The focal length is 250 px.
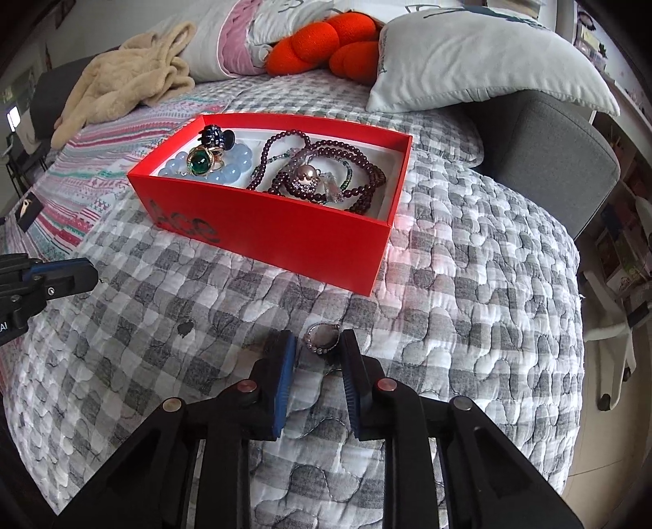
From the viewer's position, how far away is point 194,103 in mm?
464

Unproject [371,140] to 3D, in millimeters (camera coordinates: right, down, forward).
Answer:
(36, -92, 150)

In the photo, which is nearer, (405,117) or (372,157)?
(372,157)

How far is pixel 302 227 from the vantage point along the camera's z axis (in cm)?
11.2

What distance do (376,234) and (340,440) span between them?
94 millimetres

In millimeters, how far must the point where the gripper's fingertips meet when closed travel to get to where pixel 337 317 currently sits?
17

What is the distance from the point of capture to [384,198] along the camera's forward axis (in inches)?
4.81

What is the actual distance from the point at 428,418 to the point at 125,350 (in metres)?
0.165

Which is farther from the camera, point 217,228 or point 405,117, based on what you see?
point 405,117

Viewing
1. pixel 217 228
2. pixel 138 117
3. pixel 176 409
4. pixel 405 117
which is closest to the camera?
pixel 176 409

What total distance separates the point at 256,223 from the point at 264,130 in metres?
0.100

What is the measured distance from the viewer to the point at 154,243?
0.166m

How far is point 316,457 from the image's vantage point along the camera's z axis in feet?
0.302

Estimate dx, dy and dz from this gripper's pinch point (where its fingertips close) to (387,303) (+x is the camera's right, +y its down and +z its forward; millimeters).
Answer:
(38, -20, 9)

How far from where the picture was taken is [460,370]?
11.4 cm

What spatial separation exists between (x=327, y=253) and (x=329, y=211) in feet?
0.092

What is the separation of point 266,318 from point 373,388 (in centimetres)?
7.6

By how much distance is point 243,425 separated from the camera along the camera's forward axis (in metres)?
0.062

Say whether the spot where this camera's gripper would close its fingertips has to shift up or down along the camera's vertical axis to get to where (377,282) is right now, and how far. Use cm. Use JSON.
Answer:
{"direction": "up", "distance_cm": 3.2}

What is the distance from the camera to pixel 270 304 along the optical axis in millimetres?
139

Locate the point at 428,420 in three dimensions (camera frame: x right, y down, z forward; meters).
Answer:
(0.034, 0.045, 0.063)

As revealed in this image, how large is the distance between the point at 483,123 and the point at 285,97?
0.355 metres

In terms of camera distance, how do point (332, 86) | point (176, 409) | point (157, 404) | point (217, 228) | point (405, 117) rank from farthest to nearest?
1. point (332, 86)
2. point (405, 117)
3. point (217, 228)
4. point (157, 404)
5. point (176, 409)

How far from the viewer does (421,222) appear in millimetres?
174

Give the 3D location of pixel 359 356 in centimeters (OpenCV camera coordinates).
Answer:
(1.6, 3.3, 9.6)

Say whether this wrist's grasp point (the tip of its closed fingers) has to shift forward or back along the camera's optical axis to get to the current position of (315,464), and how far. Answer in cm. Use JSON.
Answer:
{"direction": "back", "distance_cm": 3.9}

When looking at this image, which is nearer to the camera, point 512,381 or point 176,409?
point 176,409
